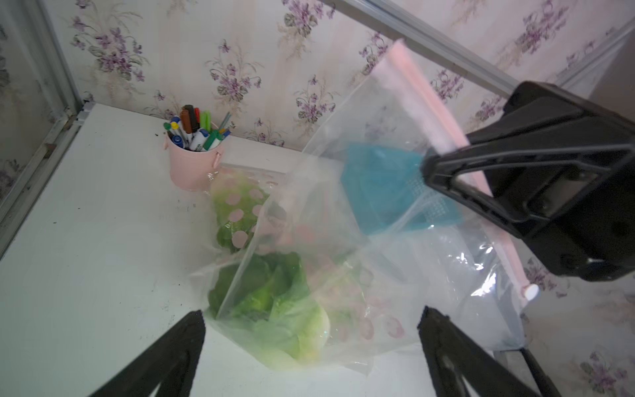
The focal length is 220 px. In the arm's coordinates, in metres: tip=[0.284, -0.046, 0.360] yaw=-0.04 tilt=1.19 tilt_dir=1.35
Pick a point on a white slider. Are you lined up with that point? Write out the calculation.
White slider: pixel (531, 292)
Spot straight below the gripper: (223, 370)
Gap right in the image ≈ 0.172 m
Gap up in the image ≈ 0.029 m
Image right, in the arm's axes = (cos(yaw), sin(yaw)) = (cos(-0.04), sin(-0.04)) = (0.999, -0.040)
Image up, in the arm's axes = (-sin(yaw), cos(yaw)) = (0.040, 0.999)
Move = gap right × image right + gap up × image up = 0.172 × (0.999, -0.040) + 0.029 × (0.040, 0.999) = (0.173, 0.022) m
New position = tip + move = (0.284, -0.046) + (0.173, 0.022) = (0.457, -0.024) m
Distance to move = √(0.173² + 0.022²) = 0.174 m
Lined up (within 0.02 m)? 0.174 ≥ 0.02, so no
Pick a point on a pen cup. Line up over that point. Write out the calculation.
Pen cup: pixel (195, 161)
Spot straight below the gripper: (223, 370)
Gap right in the image ≈ -0.125 m
Gap up in the image ≈ 0.274 m
Image right, in the arm's axes = (cos(yaw), sin(yaw)) = (cos(-0.04), sin(-0.04)) = (0.999, -0.040)
Image up, in the arm's axes = (-sin(yaw), cos(yaw)) = (0.040, 0.999)
Move = gap right × image right + gap up × image up = -0.125 × (0.999, -0.040) + 0.274 × (0.040, 0.999) = (-0.114, 0.279) m
New position = tip + move = (0.284, -0.046) + (-0.114, 0.279) = (0.170, 0.233) m
Distance to move = √((-0.114)² + 0.279²) = 0.301 m
Lined up to begin with (within 0.02 m)? 0.301 ≥ 0.02, so no
